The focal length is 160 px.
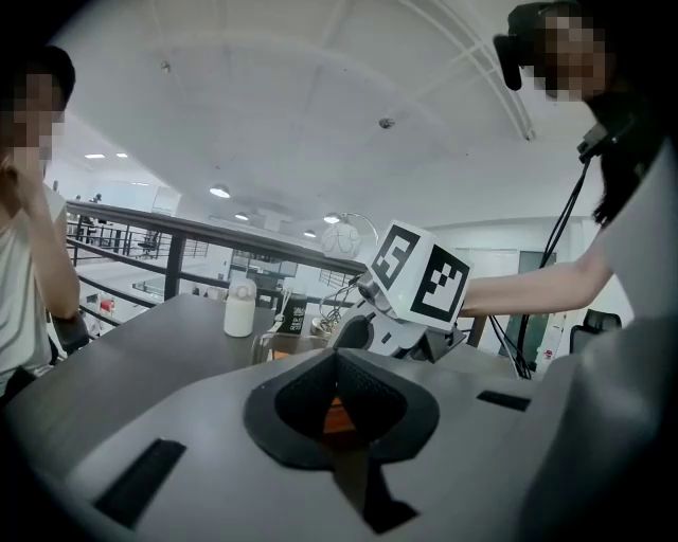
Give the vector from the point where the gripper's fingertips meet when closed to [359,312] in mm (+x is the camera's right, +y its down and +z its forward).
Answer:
(19, -3, 82)

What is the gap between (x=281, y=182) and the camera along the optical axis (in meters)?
3.785

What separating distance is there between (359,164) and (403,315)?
12.862 feet

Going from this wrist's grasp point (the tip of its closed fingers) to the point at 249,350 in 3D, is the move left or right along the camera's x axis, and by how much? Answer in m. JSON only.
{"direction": "left", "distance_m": 0.192}

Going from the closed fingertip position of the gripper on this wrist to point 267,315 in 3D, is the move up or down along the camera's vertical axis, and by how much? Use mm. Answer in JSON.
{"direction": "down", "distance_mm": 97}

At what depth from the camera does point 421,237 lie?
110mm

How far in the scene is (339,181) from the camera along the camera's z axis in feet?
12.158

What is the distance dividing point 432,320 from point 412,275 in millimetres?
40

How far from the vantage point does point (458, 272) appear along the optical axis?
110 millimetres

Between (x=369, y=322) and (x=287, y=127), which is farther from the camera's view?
(x=287, y=127)

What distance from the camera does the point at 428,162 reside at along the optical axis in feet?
8.894

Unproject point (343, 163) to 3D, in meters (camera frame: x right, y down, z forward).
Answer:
(0.136, -2.417, 3.168)

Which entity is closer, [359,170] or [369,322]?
[369,322]

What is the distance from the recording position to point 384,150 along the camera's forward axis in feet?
8.903

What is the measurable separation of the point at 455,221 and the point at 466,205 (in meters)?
0.384

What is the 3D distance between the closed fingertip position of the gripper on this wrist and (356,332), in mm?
85

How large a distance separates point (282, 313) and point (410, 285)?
0.344m

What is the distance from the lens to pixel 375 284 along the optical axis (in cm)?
15.8

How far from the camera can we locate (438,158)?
8.298 ft

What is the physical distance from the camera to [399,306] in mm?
107

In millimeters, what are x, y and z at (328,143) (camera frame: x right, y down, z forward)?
(-175, -2587, 2710)

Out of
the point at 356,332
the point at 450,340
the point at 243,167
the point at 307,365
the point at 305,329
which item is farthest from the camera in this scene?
the point at 243,167

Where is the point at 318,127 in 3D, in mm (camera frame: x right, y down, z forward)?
(-361, -2702, 2381)

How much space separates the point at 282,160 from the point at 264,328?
13.152 feet

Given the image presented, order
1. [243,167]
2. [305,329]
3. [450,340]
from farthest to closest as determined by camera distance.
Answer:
[243,167], [305,329], [450,340]

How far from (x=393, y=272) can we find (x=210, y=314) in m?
0.495

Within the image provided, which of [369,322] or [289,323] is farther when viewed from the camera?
[289,323]
